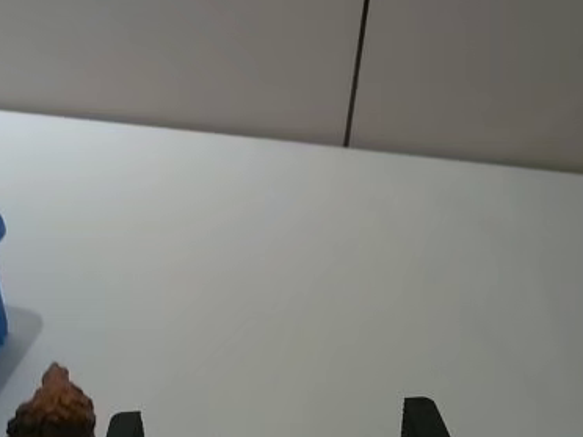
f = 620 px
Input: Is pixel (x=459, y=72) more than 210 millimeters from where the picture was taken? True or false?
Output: true
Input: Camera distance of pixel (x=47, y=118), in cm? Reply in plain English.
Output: The distance between the lens and pixel (x=47, y=118) is 54.2 centimeters.
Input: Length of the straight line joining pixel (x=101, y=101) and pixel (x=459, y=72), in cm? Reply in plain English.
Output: The Euclidean distance from pixel (x=101, y=101) to pixel (x=459, y=72) measures 30.8 centimeters.
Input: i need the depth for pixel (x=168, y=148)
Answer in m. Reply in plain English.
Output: In this image, the depth of pixel (x=168, y=148) is roughly 0.516 meters.
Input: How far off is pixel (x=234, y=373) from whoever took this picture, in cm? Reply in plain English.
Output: From the viewpoint of this photo, pixel (x=234, y=373) is 32.0 centimeters away.
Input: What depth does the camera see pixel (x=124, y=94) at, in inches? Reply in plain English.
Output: Pixel (x=124, y=94) lies at roughly 21.5 inches from the camera.
